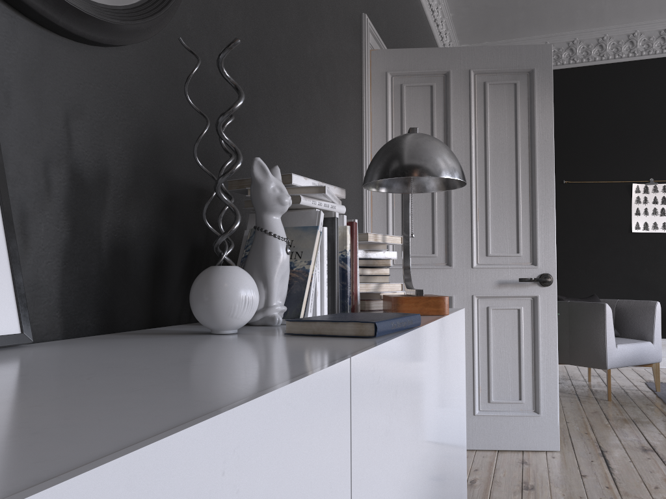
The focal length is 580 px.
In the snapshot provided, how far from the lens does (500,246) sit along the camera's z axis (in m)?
3.39

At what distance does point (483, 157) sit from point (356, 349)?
2.79 metres

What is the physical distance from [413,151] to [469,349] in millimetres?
1940

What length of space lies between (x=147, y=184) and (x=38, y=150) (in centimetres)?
33

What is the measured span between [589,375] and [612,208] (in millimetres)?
2168

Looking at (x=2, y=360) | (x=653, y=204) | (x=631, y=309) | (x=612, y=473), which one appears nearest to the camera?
(x=2, y=360)

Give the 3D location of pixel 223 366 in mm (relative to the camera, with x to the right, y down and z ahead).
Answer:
(-133, 129, 701)

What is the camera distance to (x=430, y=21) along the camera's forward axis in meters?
5.65

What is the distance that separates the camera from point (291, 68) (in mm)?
2307

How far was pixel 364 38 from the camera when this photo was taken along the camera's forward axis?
3.31 metres

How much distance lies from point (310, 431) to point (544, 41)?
7324 mm

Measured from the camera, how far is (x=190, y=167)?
1598 mm

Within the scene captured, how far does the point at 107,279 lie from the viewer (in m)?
1.28

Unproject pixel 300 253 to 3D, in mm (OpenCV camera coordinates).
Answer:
(-81, -20, 1459)

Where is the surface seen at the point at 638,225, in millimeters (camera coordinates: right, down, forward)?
(3484, -410, 6580)

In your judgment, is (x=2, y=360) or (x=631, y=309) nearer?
(x=2, y=360)

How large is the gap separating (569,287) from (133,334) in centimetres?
649

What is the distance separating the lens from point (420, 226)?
3.43 m

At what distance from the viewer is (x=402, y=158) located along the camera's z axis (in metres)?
1.70

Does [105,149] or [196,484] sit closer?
[196,484]

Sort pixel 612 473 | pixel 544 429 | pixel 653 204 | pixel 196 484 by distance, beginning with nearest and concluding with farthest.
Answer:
pixel 196 484 → pixel 612 473 → pixel 544 429 → pixel 653 204

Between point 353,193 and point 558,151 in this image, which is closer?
point 353,193

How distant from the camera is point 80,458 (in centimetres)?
34
